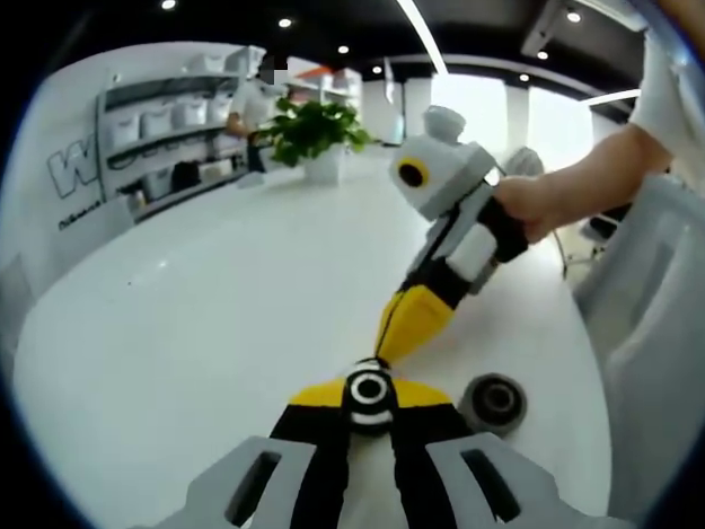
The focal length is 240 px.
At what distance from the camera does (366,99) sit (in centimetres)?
443.7

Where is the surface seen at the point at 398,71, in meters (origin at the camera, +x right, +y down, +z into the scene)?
(0.998, -4.451, 4.129)

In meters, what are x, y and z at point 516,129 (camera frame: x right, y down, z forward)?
(3.428, -2.926, 3.620)

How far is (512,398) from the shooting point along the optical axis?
0.095 metres

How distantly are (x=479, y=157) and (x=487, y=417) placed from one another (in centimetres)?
17.1

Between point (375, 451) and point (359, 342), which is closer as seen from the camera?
point (375, 451)

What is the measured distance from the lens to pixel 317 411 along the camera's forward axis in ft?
0.254

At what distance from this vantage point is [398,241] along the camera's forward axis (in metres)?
0.323

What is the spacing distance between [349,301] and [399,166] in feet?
0.411

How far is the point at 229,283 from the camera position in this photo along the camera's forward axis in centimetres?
25.4

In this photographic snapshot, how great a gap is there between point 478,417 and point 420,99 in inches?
228.59

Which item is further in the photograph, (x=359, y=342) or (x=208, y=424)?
(x=359, y=342)

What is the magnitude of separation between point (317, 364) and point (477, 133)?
218.13 inches

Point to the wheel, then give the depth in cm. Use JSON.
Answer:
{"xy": [369, 390], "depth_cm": 11.1}

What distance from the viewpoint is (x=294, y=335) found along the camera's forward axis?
0.182 meters

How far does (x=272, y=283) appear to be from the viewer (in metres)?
0.250

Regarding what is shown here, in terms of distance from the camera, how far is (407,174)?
179 mm

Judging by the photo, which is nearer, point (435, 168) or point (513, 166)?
point (435, 168)
